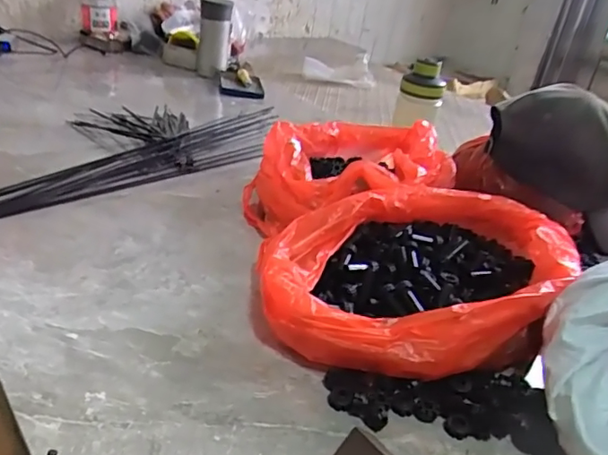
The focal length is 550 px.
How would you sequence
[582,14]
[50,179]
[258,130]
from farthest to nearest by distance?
[582,14] → [258,130] → [50,179]

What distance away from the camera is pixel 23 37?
135.2 cm

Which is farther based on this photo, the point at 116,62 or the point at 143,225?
the point at 116,62

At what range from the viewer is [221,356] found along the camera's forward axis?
0.48 meters

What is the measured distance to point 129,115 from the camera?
980 mm

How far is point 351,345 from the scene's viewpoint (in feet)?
1.50

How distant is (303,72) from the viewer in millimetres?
1506

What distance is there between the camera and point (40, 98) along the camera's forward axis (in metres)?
1.06

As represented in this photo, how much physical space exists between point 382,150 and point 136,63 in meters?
0.86

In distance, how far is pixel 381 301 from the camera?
0.52 metres

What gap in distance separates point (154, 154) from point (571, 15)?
1923 mm

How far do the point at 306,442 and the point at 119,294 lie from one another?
0.794ft

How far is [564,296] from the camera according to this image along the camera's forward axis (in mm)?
494

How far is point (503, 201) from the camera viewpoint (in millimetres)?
621

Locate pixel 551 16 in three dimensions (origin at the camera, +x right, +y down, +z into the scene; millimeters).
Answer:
(922, -785, 2036)

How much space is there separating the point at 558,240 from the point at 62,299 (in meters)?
0.49

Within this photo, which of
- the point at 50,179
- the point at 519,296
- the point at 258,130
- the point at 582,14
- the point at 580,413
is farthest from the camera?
the point at 582,14

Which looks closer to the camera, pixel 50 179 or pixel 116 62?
pixel 50 179

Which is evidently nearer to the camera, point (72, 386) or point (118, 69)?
point (72, 386)

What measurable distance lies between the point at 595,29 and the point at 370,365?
7.793ft

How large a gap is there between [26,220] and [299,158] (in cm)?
33.7

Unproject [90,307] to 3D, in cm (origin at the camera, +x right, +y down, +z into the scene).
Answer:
(-20.2, 7.6, 51.7)

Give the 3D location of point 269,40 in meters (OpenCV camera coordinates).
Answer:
(-0.123, -0.667, 1.953)
